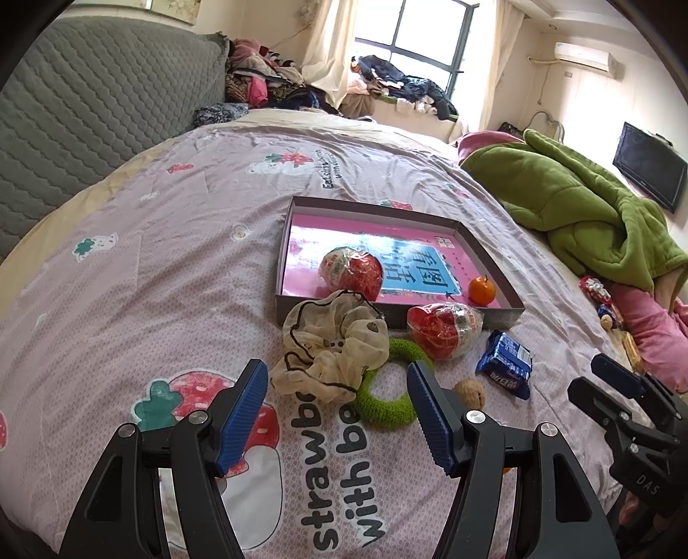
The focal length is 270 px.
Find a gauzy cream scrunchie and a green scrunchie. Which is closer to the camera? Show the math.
Gauzy cream scrunchie: pixel (335, 338), depth ~ 20.2 cm
Green scrunchie: pixel (390, 414), depth ~ 17.4 cm
Depths: 17.4 < 20.2
Closer: green scrunchie
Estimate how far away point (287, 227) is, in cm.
34.2
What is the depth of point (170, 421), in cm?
15.0
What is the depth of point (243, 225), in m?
0.348
